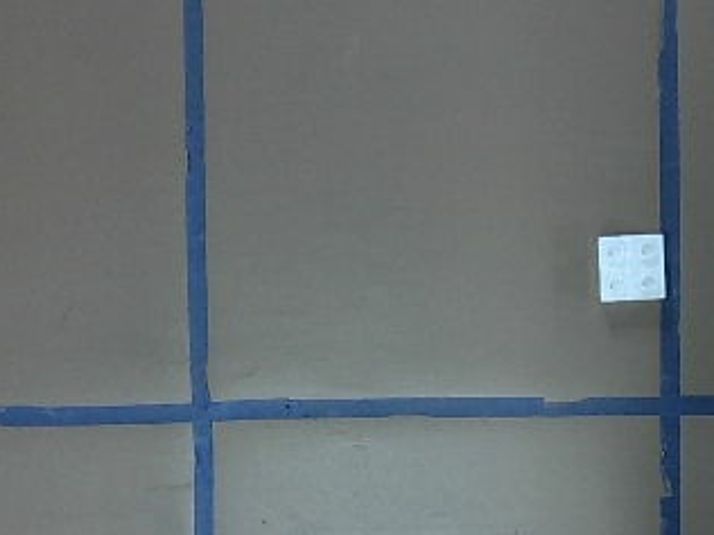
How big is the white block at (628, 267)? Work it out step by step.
Real size ≈ 3.1 cm
Edges: (600, 269), (664, 266)
Apparent size = sqrt((664 - 600)^2 + (269 - 266)^2) = 64 px
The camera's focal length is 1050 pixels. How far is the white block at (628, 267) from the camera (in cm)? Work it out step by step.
Distance from the camera = focal length * real size / apparent size = 1050 * 3.1 / 64 = 50.9 cm
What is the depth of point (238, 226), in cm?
53.8
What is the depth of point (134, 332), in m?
0.542
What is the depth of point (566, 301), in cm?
53.2
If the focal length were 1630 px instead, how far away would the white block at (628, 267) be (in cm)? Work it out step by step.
Distance from the camera = focal length * real size / apparent size = 1630 * 3.1 / 64 = 79.0 cm
